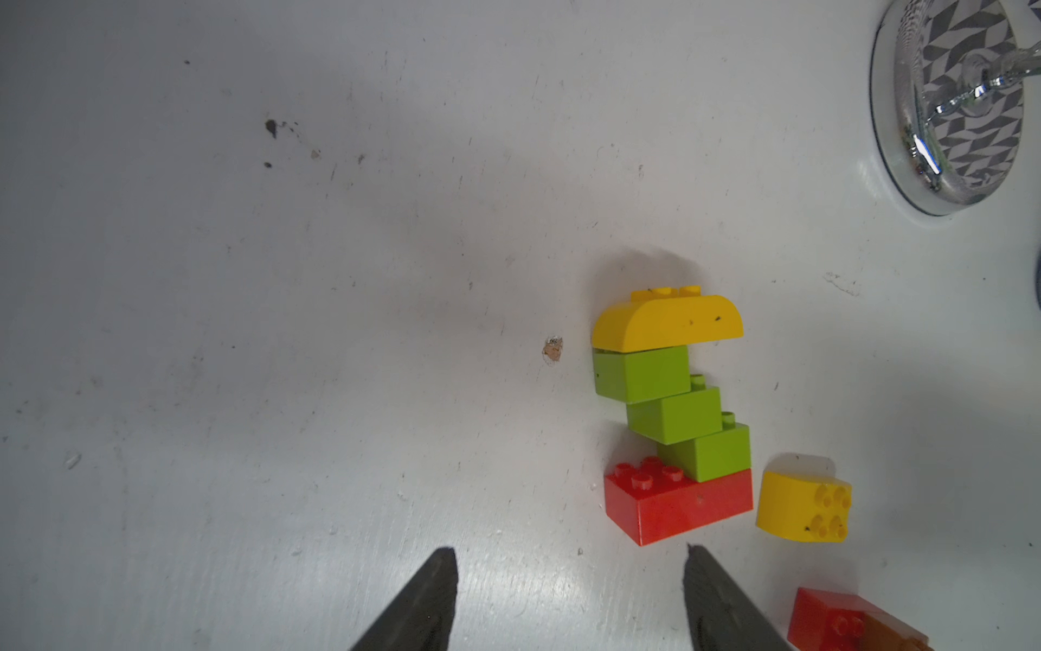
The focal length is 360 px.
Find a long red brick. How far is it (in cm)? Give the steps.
Pixel: (676, 505)
Endpoints: (606, 511), (751, 477)
Apparent size = √((751 − 606)² + (511 − 477)²) = 149 px
True size ≈ 7.0 cm
Distance from the camera = focal length × true size / apparent size = 360 × 7.0 / 149 = 16.9 cm
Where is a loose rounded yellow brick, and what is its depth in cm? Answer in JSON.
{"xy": [804, 508], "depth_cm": 20.9}
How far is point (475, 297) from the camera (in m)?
0.16
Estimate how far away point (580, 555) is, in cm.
18.1
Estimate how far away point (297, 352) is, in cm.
13.9
